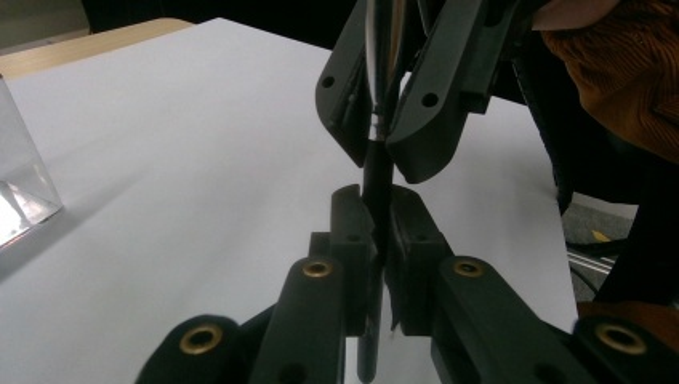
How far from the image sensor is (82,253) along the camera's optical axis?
194 millimetres

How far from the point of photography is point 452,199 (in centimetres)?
28.9

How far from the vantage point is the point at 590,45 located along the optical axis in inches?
7.69

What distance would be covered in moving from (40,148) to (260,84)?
0.209m

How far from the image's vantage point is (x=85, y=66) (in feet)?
1.157

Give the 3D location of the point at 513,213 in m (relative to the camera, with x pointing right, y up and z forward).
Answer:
(0.143, -0.018, 0.287)

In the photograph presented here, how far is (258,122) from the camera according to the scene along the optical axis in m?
0.329

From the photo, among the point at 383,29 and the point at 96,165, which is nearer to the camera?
the point at 383,29

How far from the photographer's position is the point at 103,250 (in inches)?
7.77

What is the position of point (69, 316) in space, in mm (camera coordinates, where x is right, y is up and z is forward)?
(-132, -60, 167)

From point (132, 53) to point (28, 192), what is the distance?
0.269 metres

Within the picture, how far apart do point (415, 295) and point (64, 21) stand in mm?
1853

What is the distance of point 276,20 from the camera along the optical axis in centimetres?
105.3

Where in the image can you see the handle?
(378,172)

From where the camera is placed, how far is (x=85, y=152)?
0.256 metres

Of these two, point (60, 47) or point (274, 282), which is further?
point (60, 47)

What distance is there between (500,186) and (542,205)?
37mm

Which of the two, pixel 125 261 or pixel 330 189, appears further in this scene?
pixel 330 189
